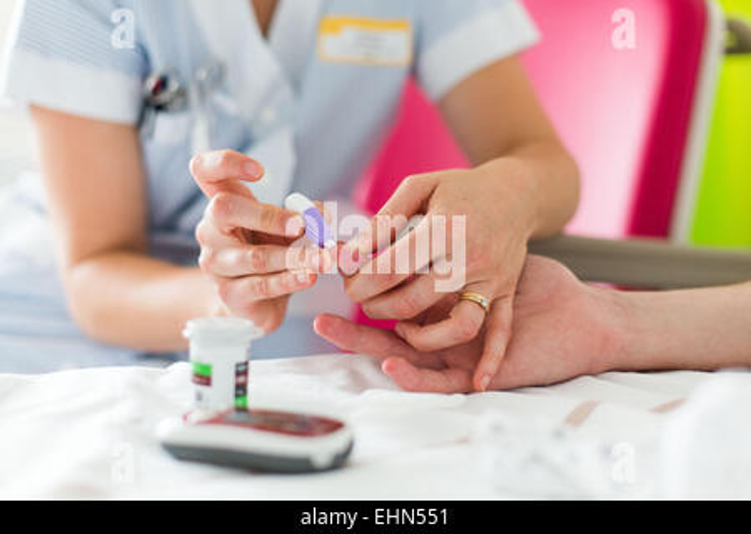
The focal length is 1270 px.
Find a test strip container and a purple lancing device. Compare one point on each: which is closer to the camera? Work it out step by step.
Test strip container: pixel (221, 361), depth ≈ 61.3 cm
Purple lancing device: pixel (311, 221), depth ≈ 71.9 cm
Depths: 61.3 < 71.9
Closer to the camera: test strip container
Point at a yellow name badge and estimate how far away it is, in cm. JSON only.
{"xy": [366, 40], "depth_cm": 105.7}
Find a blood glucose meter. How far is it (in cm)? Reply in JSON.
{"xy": [259, 441], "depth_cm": 56.2}
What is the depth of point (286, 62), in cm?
104.9
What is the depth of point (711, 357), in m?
0.740
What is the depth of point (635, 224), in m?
1.205
